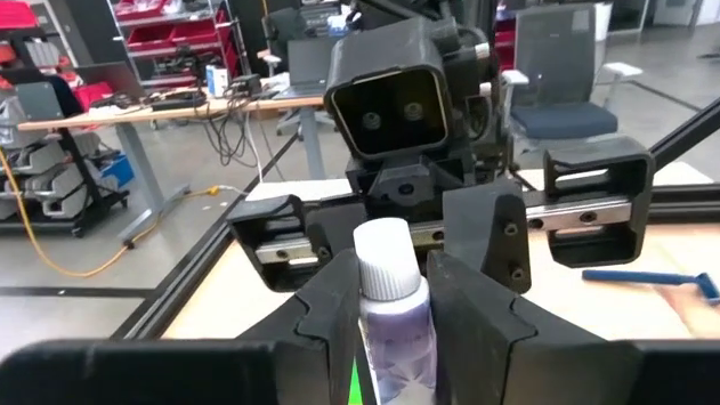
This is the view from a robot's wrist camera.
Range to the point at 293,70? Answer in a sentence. From the lens, the point at 293,70 is about 1.95 m away.
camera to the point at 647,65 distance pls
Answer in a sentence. The scene depth at the point at 647,65 is 4.09 m.
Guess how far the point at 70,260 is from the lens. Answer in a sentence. Relative to the camera, the point at 70,260 sits at a depth of 2.21 m.
